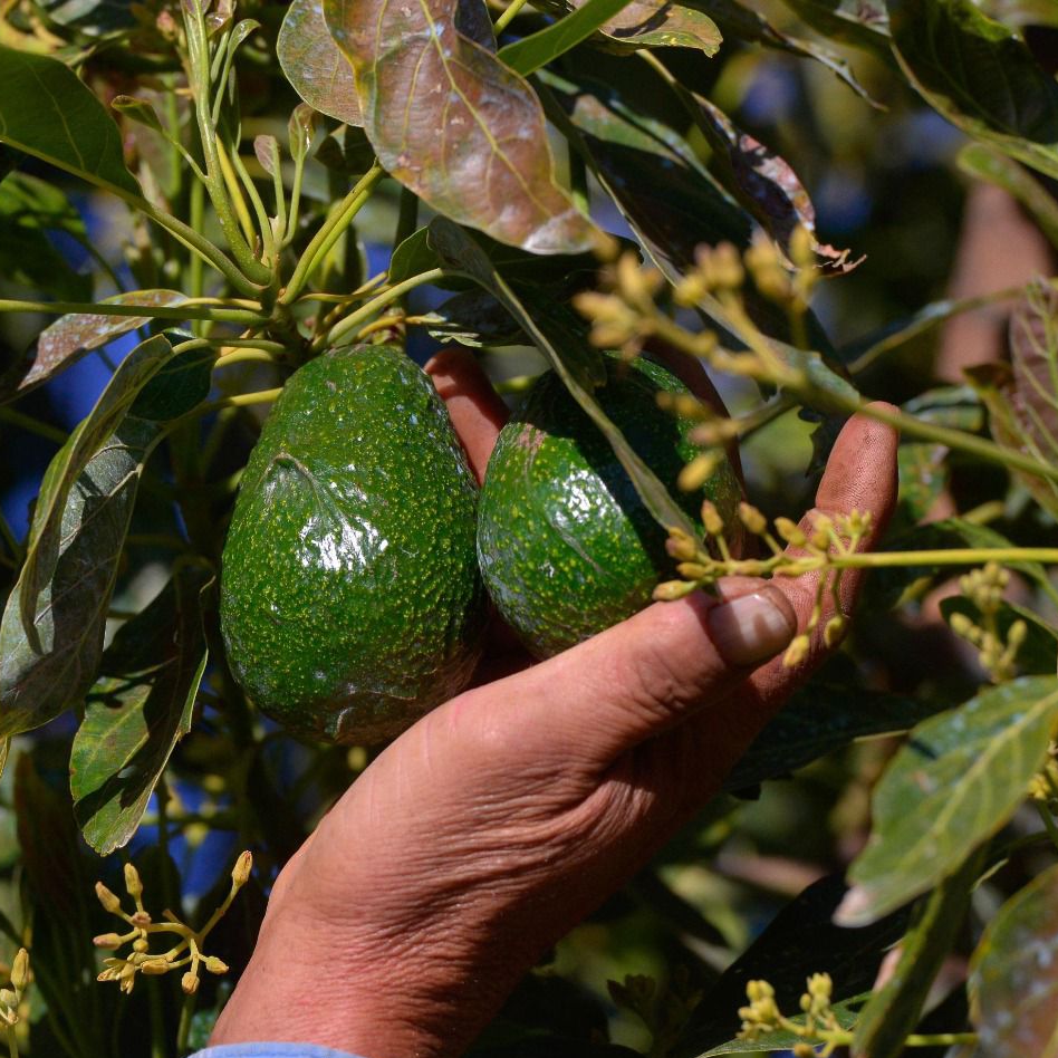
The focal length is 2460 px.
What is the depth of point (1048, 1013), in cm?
51.7
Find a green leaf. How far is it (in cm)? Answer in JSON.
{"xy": [85, 536], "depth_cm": 64.0}
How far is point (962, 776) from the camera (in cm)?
51.4
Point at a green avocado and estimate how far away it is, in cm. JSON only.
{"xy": [354, 552], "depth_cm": 62.7}
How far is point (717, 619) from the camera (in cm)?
58.1
